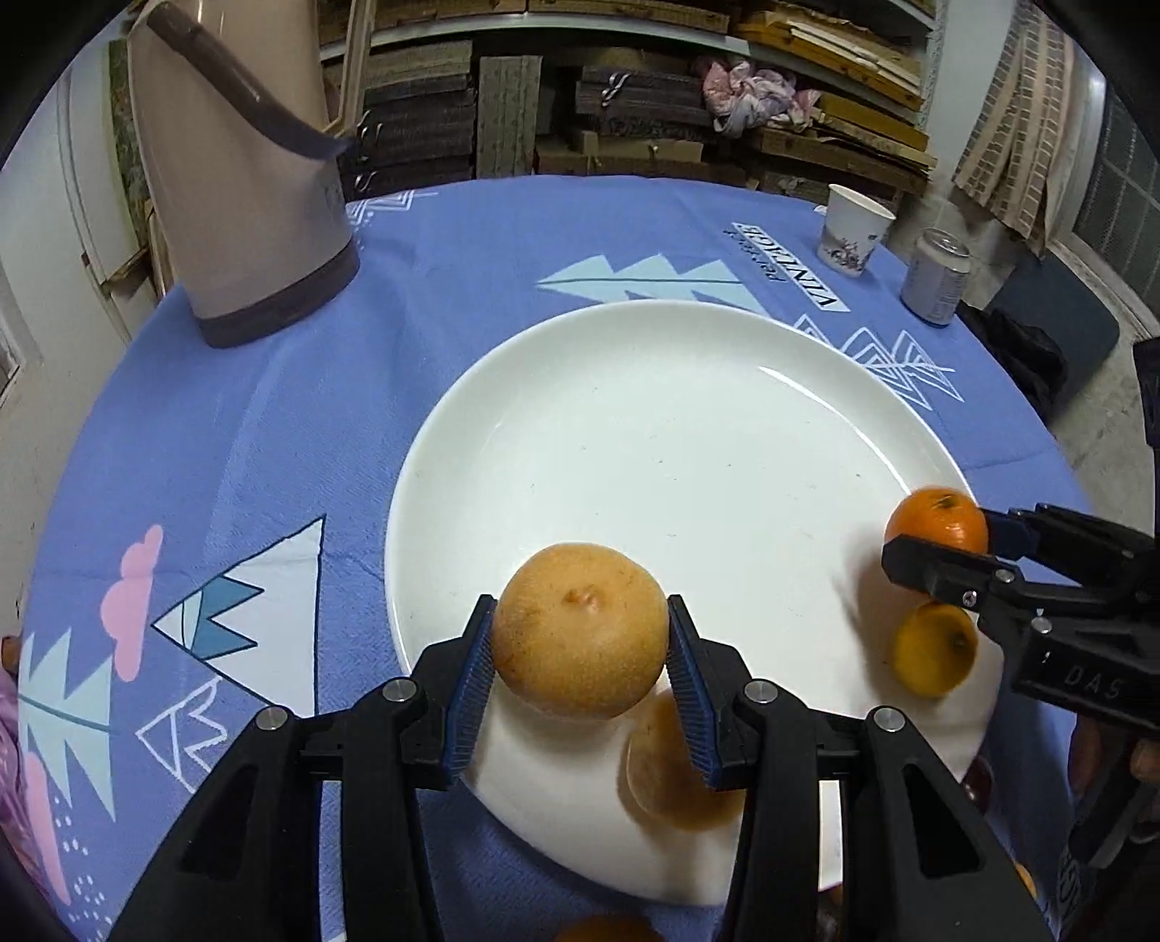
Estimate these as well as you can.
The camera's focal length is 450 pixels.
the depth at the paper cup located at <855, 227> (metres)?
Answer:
0.313 metres or so.
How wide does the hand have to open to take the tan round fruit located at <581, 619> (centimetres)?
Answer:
Close to 4.1 centimetres.
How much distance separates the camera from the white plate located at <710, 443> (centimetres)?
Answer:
The depth is 20.1 centimetres.
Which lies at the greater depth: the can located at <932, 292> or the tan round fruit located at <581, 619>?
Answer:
Looks like the can.
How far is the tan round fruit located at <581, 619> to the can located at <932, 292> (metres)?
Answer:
I get 0.460 metres.
